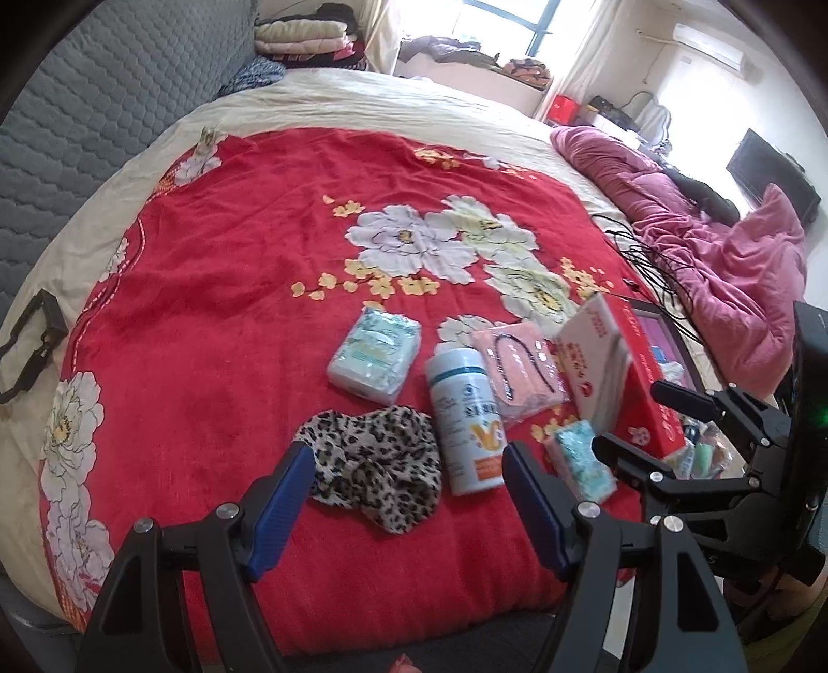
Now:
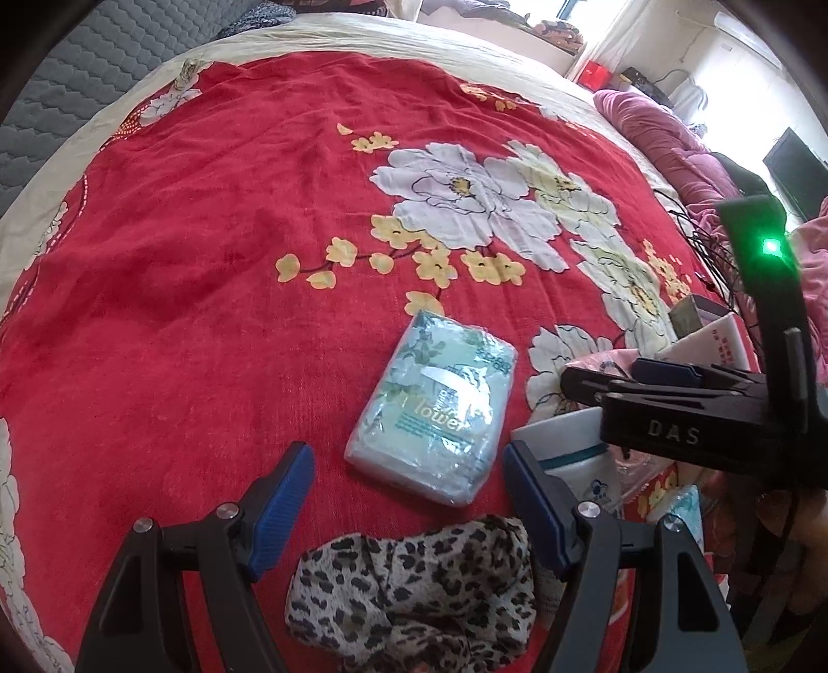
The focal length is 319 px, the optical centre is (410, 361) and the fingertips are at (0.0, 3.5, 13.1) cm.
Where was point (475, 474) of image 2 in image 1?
[392, 380]
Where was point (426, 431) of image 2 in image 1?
[366, 358]
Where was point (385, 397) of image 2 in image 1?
[346, 344]
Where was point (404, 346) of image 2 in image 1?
[358, 323]
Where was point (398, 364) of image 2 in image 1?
[354, 331]
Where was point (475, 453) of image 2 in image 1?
[392, 369]
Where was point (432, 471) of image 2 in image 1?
[369, 377]
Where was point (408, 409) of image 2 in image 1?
[358, 349]
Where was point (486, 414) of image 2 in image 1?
[398, 351]
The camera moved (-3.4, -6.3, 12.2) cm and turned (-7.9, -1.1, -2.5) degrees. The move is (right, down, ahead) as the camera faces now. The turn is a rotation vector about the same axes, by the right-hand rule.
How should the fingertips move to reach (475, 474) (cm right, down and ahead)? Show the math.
In image 1: (392, 380)
Lens distortion: small
Corrected for the turn = (392, 380) rotated by (7.9, 1.1, 2.5) degrees = (398, 335)
Shift in y = 335 - 474 = -139 px
Pixels from centre = 335 - 361 = -26 px
Depth = (focal length × move down - pixels from centre × move ahead) / shift = (319 × (-6.3) - (-26) × 12.2) / (-139) = (-2009.7 - (-317.2)) / (-139) = -1692.5 / (-139) = 12.2 cm
Right of the camera ≈ 2.6 cm
Down from the camera ≈ 4.6 cm
Offset = (right, down, depth) - fingertips = (2.6, 4.6, 12.2) - (0.0, 3.5, 13.1) = (2.6, 1.1, -0.9) cm
Would the fingertips close on that exact spot? maybe
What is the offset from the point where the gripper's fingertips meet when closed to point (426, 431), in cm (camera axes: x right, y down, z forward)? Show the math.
In image 1: (366, 358)
Lens distortion: small
Corrected for the turn = (366, 358) rotated by (7.9, 1.1, 2.5) degrees = (373, 312)
Shift in y = 312 - 431 = -119 px
Pixels from centre = 312 - 361 = -49 px
Depth = (focal length × move down - pixels from centre × move ahead) / shift = (319 × (-6.3) - (-49) × 12.2) / (-119) = (-2009.7 - (-597.8)) / (-119) = -1411.9 / (-119) = 11.9 cm
Right of the camera = (x - centre x) × depth / focal length = (426 - 410) × 11.9 / 319 = 0.6 cm
Down from the camera = (y - centre y) × depth / focal length = (431 - 361) × 11.9 / 319 = 2.6 cm
Offset = (right, down, depth) - fingertips = (0.6, 2.6, 11.9) - (0.0, 3.5, 13.1) = (0.6, -0.9, -1.2) cm
Would the fingertips close on that exact spot? maybe
